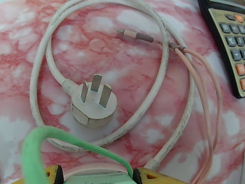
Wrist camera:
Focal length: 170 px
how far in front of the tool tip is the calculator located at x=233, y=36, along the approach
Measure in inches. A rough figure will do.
4 inches.

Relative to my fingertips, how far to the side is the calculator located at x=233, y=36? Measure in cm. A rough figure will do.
Right 18 centimeters.

